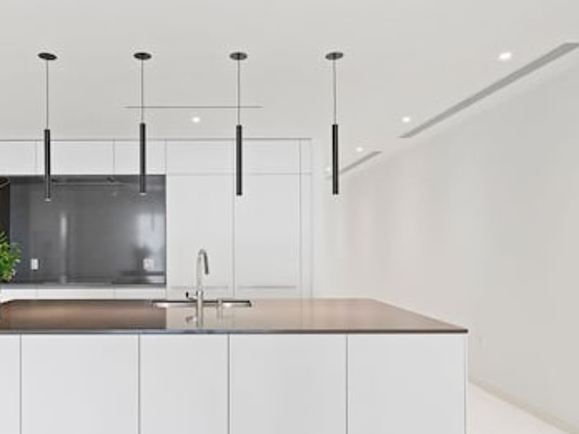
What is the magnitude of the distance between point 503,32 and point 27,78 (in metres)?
2.95

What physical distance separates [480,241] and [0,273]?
4.01 metres

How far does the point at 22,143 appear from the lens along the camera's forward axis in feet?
18.2

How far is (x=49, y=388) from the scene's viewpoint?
2.59 meters

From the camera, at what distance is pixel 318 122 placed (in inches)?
206

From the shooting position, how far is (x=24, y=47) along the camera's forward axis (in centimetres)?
314

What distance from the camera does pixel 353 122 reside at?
535cm

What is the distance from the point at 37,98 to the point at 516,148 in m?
3.73

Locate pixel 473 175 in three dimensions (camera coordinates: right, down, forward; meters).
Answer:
(1.62, -0.37, 5.39)

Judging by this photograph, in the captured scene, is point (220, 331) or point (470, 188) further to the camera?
point (470, 188)

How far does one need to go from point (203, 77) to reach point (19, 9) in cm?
139

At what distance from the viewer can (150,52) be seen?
331 cm

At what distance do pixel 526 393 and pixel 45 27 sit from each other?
4192mm

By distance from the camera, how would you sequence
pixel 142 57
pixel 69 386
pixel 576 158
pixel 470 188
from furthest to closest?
pixel 470 188, pixel 576 158, pixel 142 57, pixel 69 386

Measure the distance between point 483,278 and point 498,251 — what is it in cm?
35

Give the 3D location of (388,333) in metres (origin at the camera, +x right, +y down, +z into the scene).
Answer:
(0.47, 0.58, 2.86)

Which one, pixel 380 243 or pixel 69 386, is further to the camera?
pixel 380 243

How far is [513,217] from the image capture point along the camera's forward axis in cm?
475

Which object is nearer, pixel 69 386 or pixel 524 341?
pixel 69 386

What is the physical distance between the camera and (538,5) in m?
2.97

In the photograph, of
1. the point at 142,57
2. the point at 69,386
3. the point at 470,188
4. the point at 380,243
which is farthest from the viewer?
the point at 380,243

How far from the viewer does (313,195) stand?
5.82 meters

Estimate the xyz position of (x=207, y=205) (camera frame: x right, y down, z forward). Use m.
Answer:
(-0.84, -0.12, 5.68)
